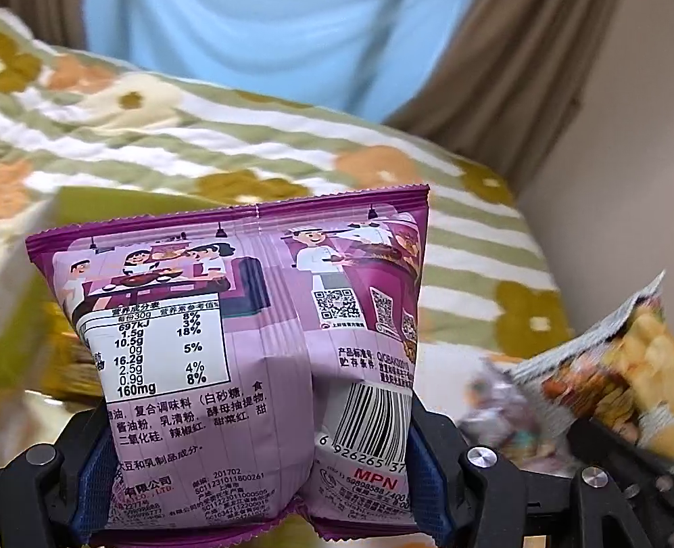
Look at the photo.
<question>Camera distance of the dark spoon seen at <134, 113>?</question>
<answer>I'd need a view that shows the dark spoon, and this one doesn't.</answer>
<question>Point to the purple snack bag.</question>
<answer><243, 341></answer>
